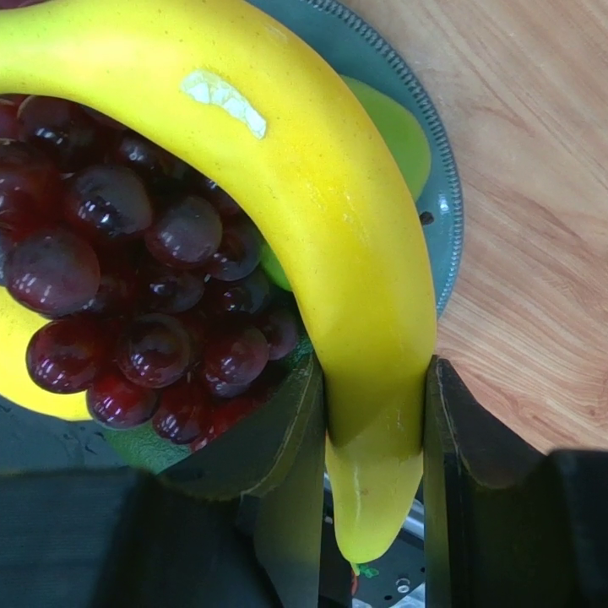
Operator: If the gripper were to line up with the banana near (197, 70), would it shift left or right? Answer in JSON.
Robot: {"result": "left"}
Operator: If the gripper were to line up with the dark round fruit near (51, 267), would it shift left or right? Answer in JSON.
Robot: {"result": "left"}
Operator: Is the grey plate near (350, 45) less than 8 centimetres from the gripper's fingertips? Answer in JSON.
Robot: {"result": false}
